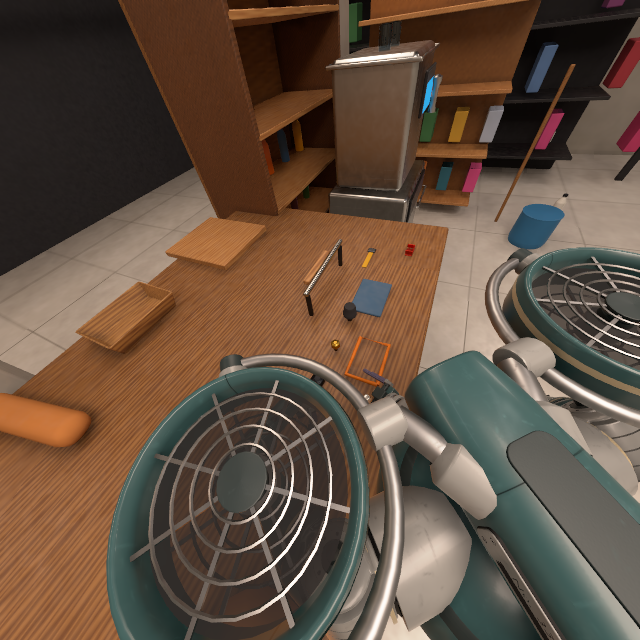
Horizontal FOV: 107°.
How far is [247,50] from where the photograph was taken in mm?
1830

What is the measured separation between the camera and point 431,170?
301.9 cm

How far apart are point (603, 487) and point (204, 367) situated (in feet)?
3.533

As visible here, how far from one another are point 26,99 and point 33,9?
1.045 metres

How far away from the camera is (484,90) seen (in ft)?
6.966

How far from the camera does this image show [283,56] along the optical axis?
209.4cm

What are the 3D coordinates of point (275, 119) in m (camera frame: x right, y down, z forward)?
(-0.301, -1.356, 1.602)

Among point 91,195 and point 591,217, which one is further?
point 91,195

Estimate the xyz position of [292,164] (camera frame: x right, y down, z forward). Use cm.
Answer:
(-26.8, -151.3, 230.4)

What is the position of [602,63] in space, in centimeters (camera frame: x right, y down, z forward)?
(322.2, -292.6, 270.2)

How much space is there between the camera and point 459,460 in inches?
8.49

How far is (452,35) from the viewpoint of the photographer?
2185 millimetres

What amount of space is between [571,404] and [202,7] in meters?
1.890

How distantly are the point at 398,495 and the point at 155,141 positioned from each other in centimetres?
645.4

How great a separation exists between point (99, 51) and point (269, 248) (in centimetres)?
510.9

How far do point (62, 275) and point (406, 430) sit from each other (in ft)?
14.957

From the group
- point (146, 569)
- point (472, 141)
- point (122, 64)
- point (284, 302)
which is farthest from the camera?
point (122, 64)

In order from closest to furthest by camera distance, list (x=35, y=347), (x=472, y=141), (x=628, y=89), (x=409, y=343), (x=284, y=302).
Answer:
(x=409, y=343) < (x=284, y=302) < (x=35, y=347) < (x=472, y=141) < (x=628, y=89)

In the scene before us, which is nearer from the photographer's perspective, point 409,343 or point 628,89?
point 409,343

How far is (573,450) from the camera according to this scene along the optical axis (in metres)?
0.205

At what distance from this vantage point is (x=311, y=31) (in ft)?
6.262

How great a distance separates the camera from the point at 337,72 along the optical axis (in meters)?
1.422

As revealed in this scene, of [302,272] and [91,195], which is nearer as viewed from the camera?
[302,272]
